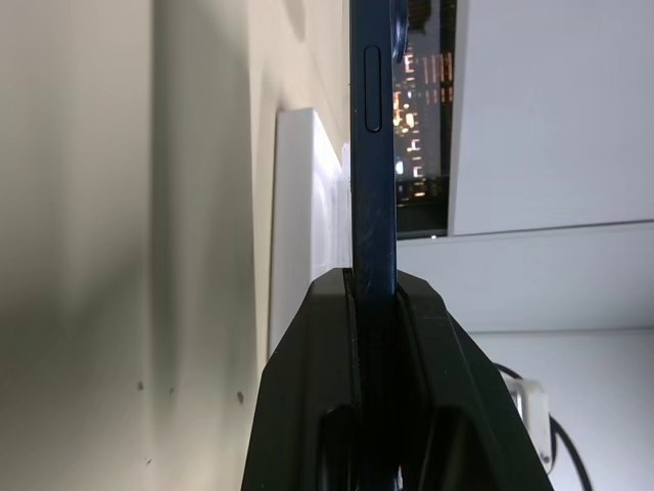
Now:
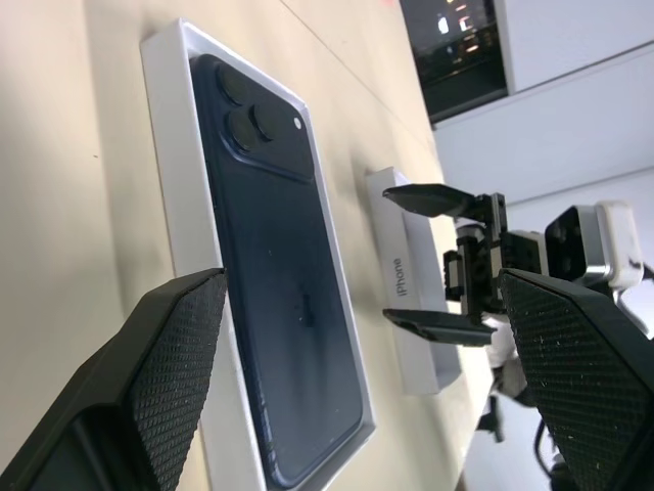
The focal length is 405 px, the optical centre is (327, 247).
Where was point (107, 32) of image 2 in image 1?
[250, 72]
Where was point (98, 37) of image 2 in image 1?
[246, 72]
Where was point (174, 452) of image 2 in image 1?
on the gripper
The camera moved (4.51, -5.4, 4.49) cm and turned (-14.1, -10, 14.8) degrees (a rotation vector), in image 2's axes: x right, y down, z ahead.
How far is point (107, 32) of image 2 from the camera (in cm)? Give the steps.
Same point in image 1: (250, 72)
Lens distortion: small
Without the rotation = (250, 72) rotated by (14.1, 10, -14.8) degrees = (255, -34)
Disparity in x = 255 - 107 = 148 px
Pixels from centre = 255 - 327 = -72 px
Depth = (focal length × move right - pixels from centre × move ahead) / disparity = (405 × 4.51 - (-72) × 4.49) / 148 = (1826.55 - (-323.28)) / 148 = 2149.83 / 148 = 14.5 cm
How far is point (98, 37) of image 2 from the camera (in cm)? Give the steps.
Same point in image 1: (246, 72)
Lens distortion: small
Without the rotation = (246, 72) rotated by (14.1, 10, -14.8) degrees = (251, -32)
Disparity in x = 251 - 98 = 153 px
Pixels from centre = 251 - 327 = -76 px
Depth = (focal length × move right - pixels from centre × move ahead) / disparity = (405 × 4.51 - (-76) × 4.49) / 153 = (1826.55 - (-341.24)) / 153 = 2167.79 / 153 = 14.2 cm
